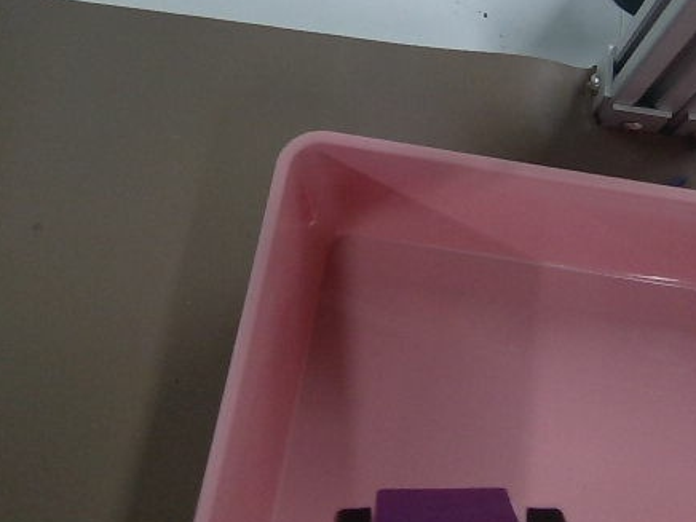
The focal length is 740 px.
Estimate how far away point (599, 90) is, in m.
0.330
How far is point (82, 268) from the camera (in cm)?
30.9
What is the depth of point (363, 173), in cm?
27.0
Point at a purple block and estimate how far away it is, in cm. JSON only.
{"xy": [403, 508], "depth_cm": 15.6}
